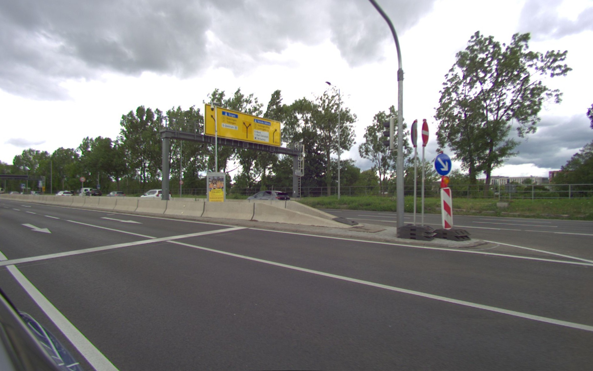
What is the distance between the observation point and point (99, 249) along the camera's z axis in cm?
932

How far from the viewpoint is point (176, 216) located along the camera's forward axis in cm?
1649

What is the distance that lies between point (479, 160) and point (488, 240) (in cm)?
2244

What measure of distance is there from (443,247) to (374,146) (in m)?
32.2

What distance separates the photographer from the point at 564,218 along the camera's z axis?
717 inches

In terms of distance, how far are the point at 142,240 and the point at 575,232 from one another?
1534 centimetres

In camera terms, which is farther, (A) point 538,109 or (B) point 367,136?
(B) point 367,136

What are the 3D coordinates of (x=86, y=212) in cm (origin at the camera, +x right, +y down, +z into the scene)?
(-1713, 224, 2566)

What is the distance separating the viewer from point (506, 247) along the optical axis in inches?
301

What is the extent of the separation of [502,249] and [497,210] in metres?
16.6

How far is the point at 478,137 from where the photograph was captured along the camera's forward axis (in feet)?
90.6

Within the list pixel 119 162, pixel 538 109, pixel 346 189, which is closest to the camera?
pixel 538 109

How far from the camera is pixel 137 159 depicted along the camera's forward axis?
75.8 m

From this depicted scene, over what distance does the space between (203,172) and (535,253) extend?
58.6m

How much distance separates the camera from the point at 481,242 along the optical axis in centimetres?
827

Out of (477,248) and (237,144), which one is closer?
(477,248)

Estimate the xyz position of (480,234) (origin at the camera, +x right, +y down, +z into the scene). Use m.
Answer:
(6.33, 1.62, 10.34)

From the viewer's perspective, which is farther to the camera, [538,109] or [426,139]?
[538,109]

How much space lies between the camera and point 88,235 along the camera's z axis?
12.5 metres

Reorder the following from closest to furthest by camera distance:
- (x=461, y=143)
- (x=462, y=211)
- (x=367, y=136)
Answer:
(x=462, y=211) < (x=461, y=143) < (x=367, y=136)

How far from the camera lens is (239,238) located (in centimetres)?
1039

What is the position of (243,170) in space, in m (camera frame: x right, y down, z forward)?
(-8.10, -2.22, 51.65)

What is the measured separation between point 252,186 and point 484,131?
32292 mm
